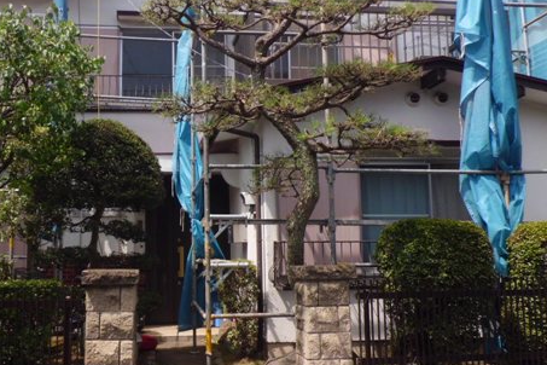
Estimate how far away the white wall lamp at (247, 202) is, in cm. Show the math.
Edges: (245, 191), (253, 217)
Physical span: about 29.4 cm
Span in the image = sqrt((253 - 245)^2 + (217 - 191)^2) = 27 px
Focal length: about 580 px
Distance from the camera = focal length * physical span / span in the image = 580 * 29.4 / 27 = 631.6 cm
